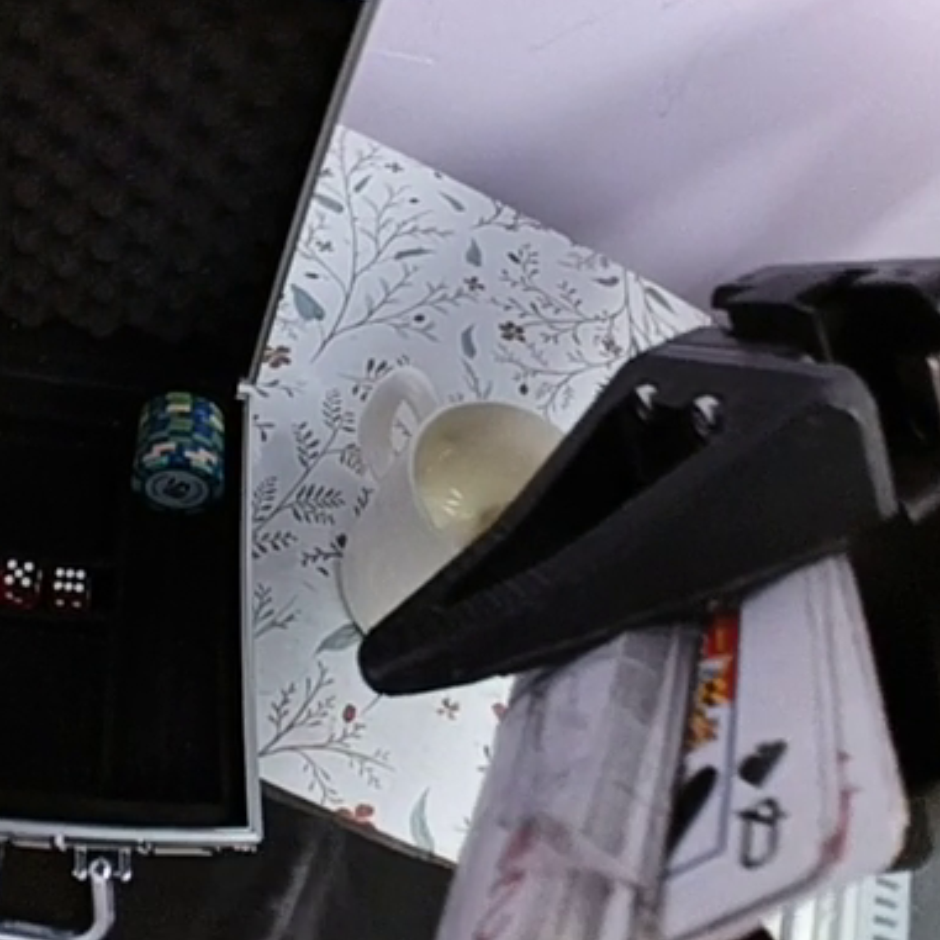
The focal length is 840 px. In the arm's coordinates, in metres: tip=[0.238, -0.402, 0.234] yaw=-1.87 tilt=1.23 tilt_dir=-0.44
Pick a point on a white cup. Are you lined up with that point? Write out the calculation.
White cup: pixel (445, 484)
Going straight down, the gripper lands at: (486, 857)
Offset right in the image ≈ 0.048 m (as if seen from straight overhead; perspective puts the point's pixel left of the landing spot)
Offset up in the image ≈ 0.208 m
Image right, in the arm's axes = (cos(yaw), sin(yaw)) = (cos(-1.87), sin(-1.87)) = (-0.295, -0.956)
Image up, in the arm's axes = (-sin(yaw), cos(yaw)) = (0.956, -0.295)
Move = offset right × image right + offset up × image up = 0.048 × (-0.295, -0.956) + 0.208 × (0.956, -0.295) = (0.185, -0.107) m
New position = tip + move = (0.238, -0.402) + (0.185, -0.107) = (0.423, -0.509) m
Distance to move = √(0.185² + (-0.107)²) = 0.214 m
Lined up (within 0.02 m)? 0.214 ≥ 0.02, so no
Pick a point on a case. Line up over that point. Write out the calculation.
Case: pixel (65, 97)
Going straight down, the gripper lands at: (486, 857)
Offset right in the image ≈ -0.137 m
Offset up in the image ≈ 0.232 m
Image right, in the arm's axes = (cos(yaw), sin(yaw)) = (cos(-1.87), sin(-1.87)) = (-0.295, -0.956)
Image up, in the arm's axes = (-sin(yaw), cos(yaw)) = (0.956, -0.295)
Move = offset right × image right + offset up × image up = -0.137 × (-0.295, -0.956) + 0.232 × (0.956, -0.295) = (0.262, 0.063) m
New position = tip + move = (0.238, -0.402) + (0.262, 0.063) = (0.500, -0.339) m
Distance to move = √(0.262² + 0.063²) = 0.269 m
Lined up before moving (within 0.02 m)? 0.269 ≥ 0.02, so no
